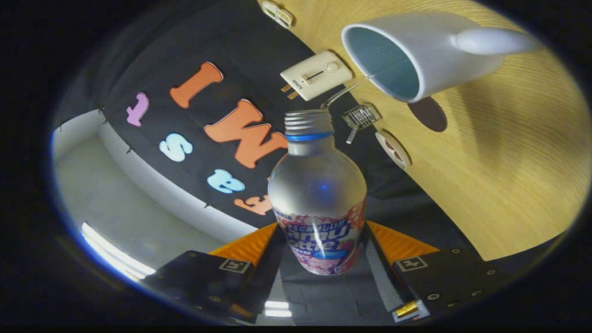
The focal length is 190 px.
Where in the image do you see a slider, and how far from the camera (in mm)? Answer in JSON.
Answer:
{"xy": [316, 74], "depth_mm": 401}

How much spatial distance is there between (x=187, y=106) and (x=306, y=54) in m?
0.622

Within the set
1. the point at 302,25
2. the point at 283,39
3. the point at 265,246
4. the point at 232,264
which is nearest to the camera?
the point at 232,264

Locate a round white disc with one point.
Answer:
(393, 149)

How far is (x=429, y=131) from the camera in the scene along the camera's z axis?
281mm

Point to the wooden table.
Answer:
(507, 162)

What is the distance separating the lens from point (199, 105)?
2.547ft

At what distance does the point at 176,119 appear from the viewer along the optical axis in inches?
31.98

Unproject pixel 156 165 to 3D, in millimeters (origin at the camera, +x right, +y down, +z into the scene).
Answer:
(-946, 7, 1004)

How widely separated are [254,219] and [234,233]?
0.714 meters

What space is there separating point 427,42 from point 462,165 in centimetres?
29.6

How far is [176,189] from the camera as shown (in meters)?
1.423

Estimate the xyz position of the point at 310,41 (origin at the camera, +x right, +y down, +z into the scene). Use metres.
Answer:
(0.031, -0.447, 0.461)

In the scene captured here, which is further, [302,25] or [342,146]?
[342,146]

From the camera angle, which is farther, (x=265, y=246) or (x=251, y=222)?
(x=251, y=222)

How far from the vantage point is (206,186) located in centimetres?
116.5

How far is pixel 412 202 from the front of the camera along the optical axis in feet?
3.704

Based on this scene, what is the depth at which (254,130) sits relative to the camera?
0.905 meters

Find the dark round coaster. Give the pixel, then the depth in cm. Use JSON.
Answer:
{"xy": [428, 114], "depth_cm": 24.1}

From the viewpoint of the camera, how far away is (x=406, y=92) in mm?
104

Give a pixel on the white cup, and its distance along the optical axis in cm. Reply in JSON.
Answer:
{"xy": [433, 51], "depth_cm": 5.7}

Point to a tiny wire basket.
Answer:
(362,115)

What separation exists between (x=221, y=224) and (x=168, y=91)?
161.9 centimetres
